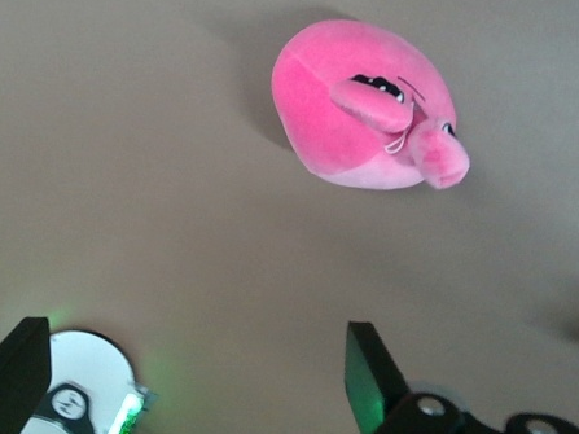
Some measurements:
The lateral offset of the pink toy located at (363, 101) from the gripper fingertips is 10.5 cm to the right.
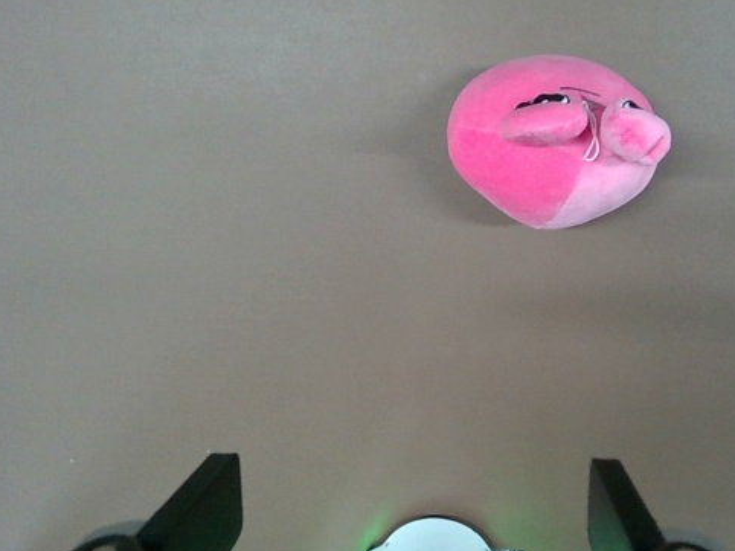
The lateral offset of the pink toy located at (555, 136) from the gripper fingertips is 8.1 cm to the right.
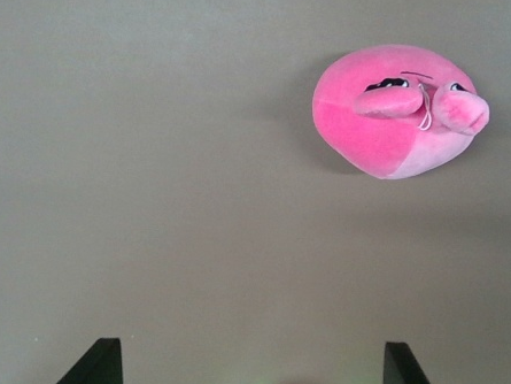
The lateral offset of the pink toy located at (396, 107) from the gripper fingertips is 11.0 cm to the right.
